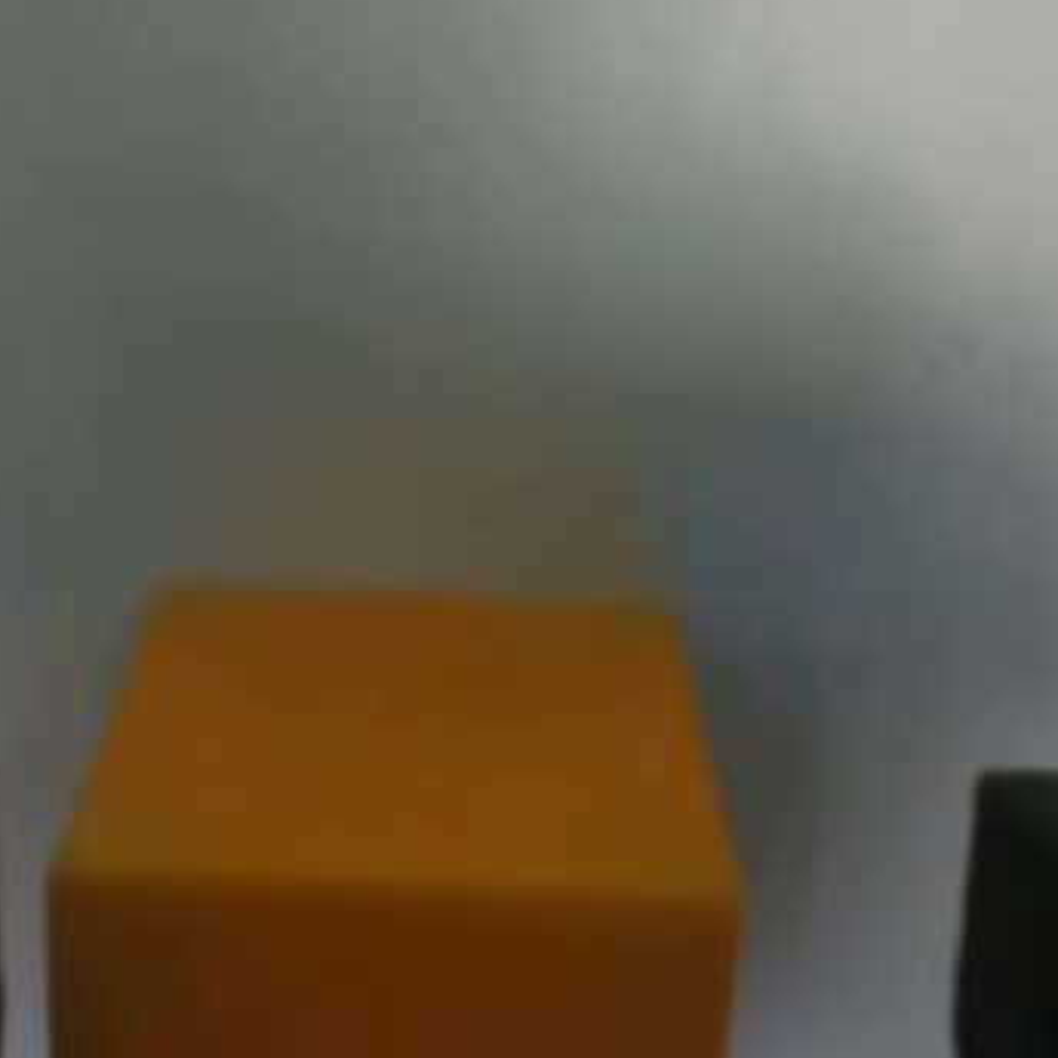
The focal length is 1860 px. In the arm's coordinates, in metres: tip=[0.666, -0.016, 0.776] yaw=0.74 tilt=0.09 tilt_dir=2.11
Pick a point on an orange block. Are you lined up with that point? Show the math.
Orange block: at (395, 847)
Where the gripper would land: (486, 836)
Offset right in the picture ≈ -0.005 m
Offset up in the picture ≈ 0.012 m
Picture right, in the arm's axes = (cos(yaw), sin(yaw)) = (cos(0.74), sin(0.74)) = (0.738, 0.674)
Picture up, in the arm's axes = (-sin(yaw), cos(yaw)) = (-0.674, 0.738)
Move = offset right × picture right + offset up × picture up = -0.005 × (0.738, 0.674) + 0.012 × (-0.674, 0.738) = (-0.012, 0.005) m
Target = tip + move = (0.666, -0.016) + (-0.012, 0.005) = (0.654, -0.011) m
Length of the move = √((-0.012)² + 0.005²) = 0.013 m
Lined up (within 0.02 m)? 0.013 < 0.02, so yes
